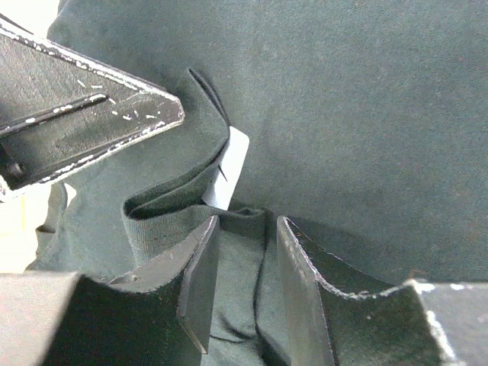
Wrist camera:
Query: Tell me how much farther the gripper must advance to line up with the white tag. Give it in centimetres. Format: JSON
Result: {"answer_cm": 2.6}
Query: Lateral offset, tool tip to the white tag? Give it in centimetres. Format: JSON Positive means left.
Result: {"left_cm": 1.7}
